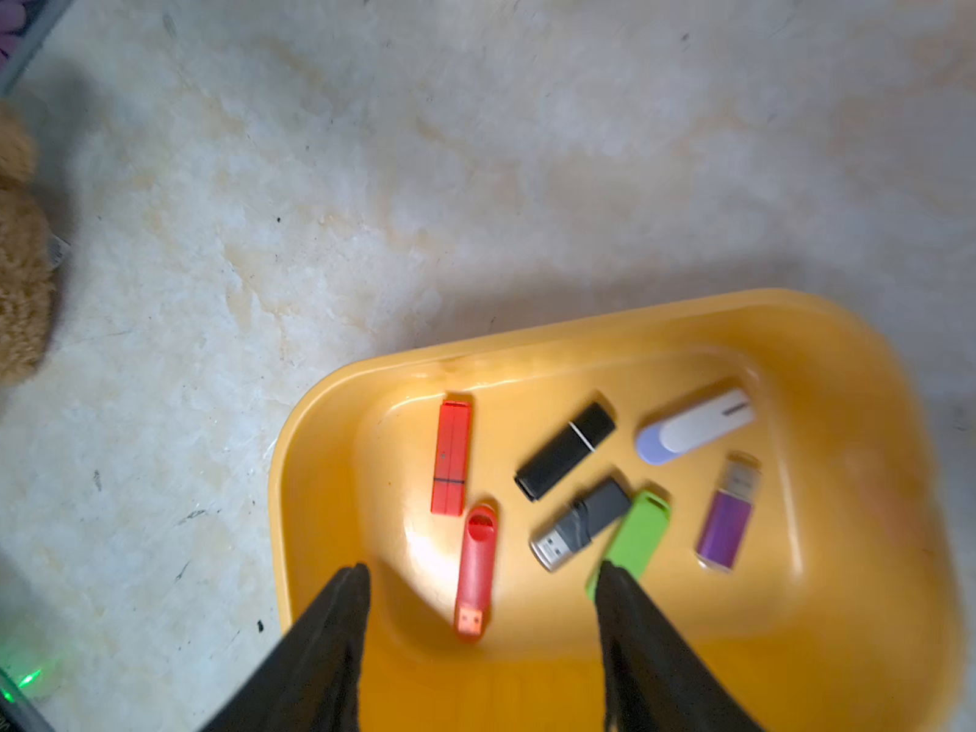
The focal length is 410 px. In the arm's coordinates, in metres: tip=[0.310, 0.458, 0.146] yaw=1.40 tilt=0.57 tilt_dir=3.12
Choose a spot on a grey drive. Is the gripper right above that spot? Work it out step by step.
Grey drive: pixel (582, 522)
Spot straight below the gripper: (494, 490)
Error right in the picture ≈ 0.043 m
Error up in the picture ≈ -0.012 m
Picture right, in the arm's axes = (cos(yaw), sin(yaw)) = (cos(1.40), sin(1.40)) = (0.170, 0.985)
Picture up, in the arm's axes = (-sin(yaw), cos(yaw)) = (-0.985, 0.170)
Move = error right × picture right + error up × picture up = 0.043 × (0.170, 0.985) + (-0.012) × (-0.985, 0.170) = (0.019, 0.040) m
Target = tip + move = (0.310, 0.458) + (0.019, 0.040) = (0.329, 0.498) m
Distance to move = √(0.019² + 0.040²) = 0.044 m
Lined up (within 0.02 m)? 0.044 ≥ 0.02, so no
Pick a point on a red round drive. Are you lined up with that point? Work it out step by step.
Red round drive: pixel (477, 538)
Spot straight below the gripper: (494, 490)
Error right in the picture ≈ -0.010 m
Error up in the picture ≈ -0.021 m
Picture right, in the arm's axes = (cos(yaw), sin(yaw)) = (cos(1.40), sin(1.40)) = (0.170, 0.985)
Picture up, in the arm's axes = (-sin(yaw), cos(yaw)) = (-0.985, 0.170)
Move = error right × picture right + error up × picture up = -0.010 × (0.170, 0.985) + (-0.021) × (-0.985, 0.170) = (0.019, -0.013) m
Target = tip + move = (0.310, 0.458) + (0.019, -0.013) = (0.329, 0.445) m
Distance to move = √(0.019² + (-0.013)²) = 0.023 m
Lined up (within 0.02 m)? 0.023 ≥ 0.02, so no
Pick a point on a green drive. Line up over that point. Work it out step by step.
Green drive: pixel (638, 531)
Spot straight below the gripper: (494, 490)
Error right in the picture ≈ 0.069 m
Error up in the picture ≈ -0.016 m
Picture right, in the arm's axes = (cos(yaw), sin(yaw)) = (cos(1.40), sin(1.40)) = (0.170, 0.985)
Picture up, in the arm's axes = (-sin(yaw), cos(yaw)) = (-0.985, 0.170)
Move = error right × picture right + error up × picture up = 0.069 × (0.170, 0.985) + (-0.016) × (-0.985, 0.170) = (0.027, 0.065) m
Target = tip + move = (0.310, 0.458) + (0.027, 0.065) = (0.337, 0.523) m
Distance to move = √(0.027² + 0.065²) = 0.070 m
Lined up to begin with (within 0.02 m)? 0.070 ≥ 0.02, so no
